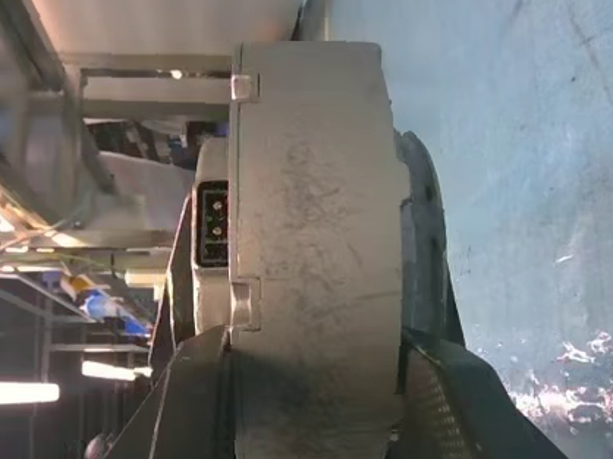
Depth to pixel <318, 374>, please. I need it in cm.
8.5
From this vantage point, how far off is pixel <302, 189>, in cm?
8.7
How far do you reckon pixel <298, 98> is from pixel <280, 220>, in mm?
22
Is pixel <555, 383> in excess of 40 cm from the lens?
no
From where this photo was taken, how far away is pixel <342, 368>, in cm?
8.5
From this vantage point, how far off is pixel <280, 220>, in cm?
8.5
